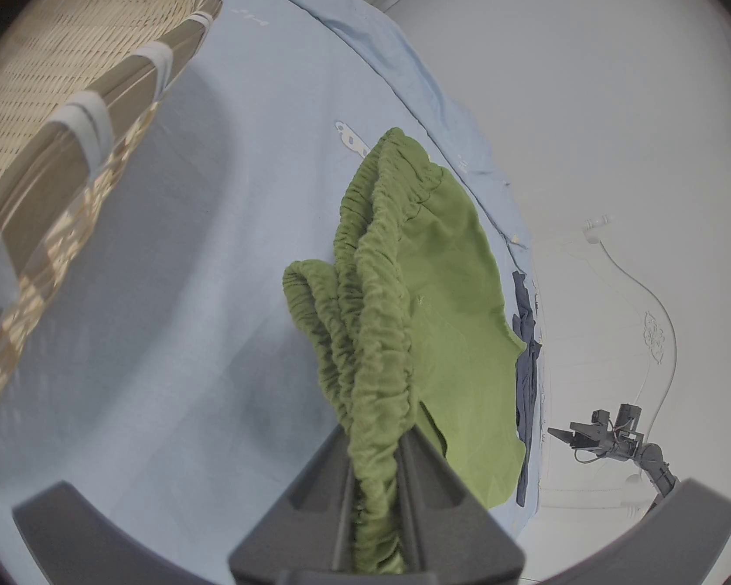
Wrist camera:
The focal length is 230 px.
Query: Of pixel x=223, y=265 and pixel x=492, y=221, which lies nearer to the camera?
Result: Between pixel x=223, y=265 and pixel x=492, y=221, the one that comes first in depth is pixel x=223, y=265.
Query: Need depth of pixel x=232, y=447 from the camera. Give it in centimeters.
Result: The distance from the camera to pixel x=232, y=447 is 8.2 centimetres.
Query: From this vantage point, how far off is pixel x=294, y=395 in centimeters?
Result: The camera depth at pixel x=294, y=395 is 11.2 centimetres.
